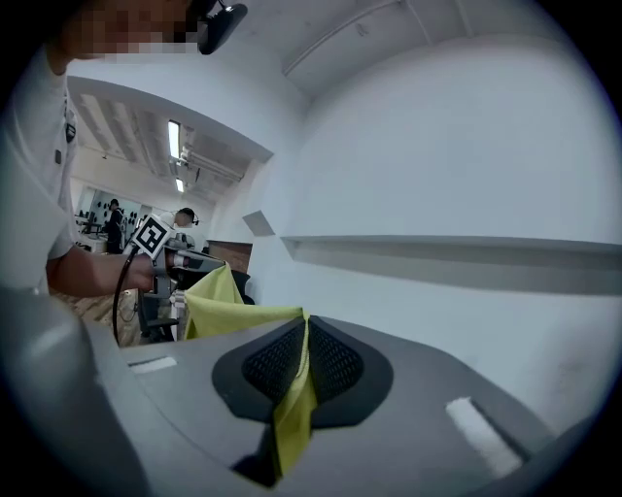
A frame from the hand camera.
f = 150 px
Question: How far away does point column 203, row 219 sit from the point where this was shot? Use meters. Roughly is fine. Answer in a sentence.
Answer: From the viewpoint of this photo, point column 203, row 219 is 5.27 m away.

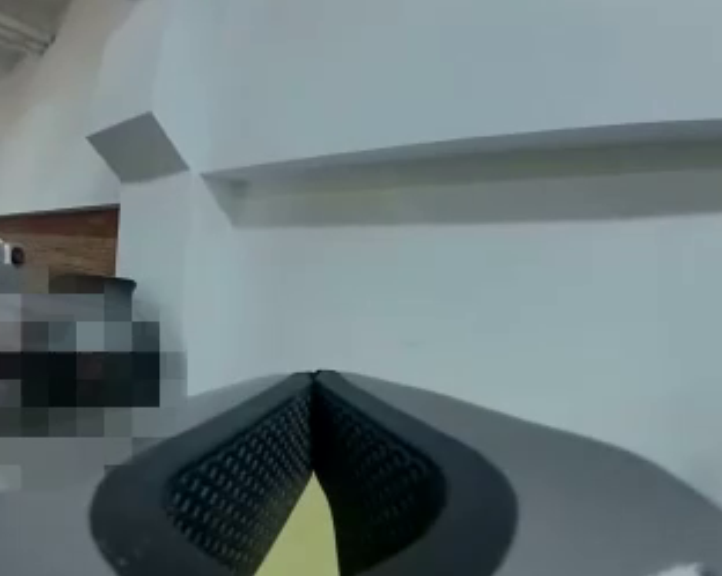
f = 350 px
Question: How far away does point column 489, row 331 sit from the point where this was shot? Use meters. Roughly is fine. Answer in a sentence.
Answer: From the viewpoint of this photo, point column 489, row 331 is 0.78 m away.

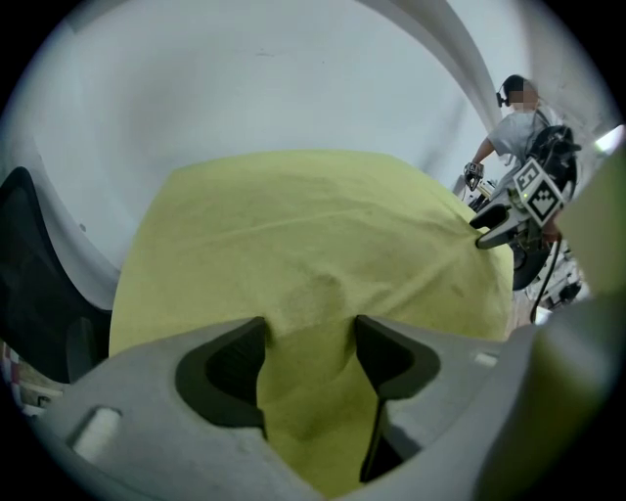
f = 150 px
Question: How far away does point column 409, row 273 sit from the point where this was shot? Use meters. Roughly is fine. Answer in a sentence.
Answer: From the viewpoint of this photo, point column 409, row 273 is 0.15 m away.

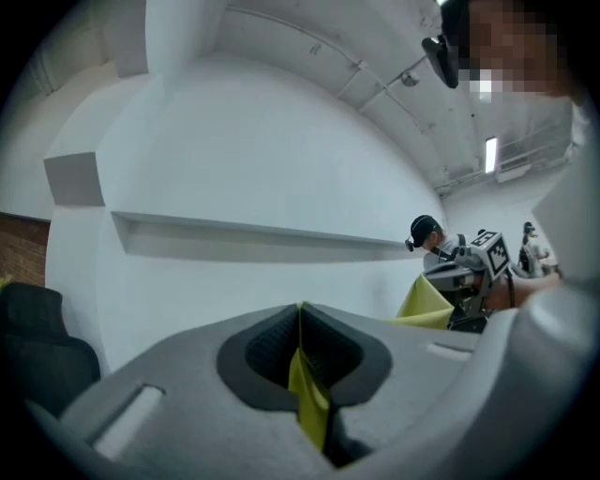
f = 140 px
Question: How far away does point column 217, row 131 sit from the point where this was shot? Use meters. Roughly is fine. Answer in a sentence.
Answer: From the viewpoint of this photo, point column 217, row 131 is 0.52 m away.

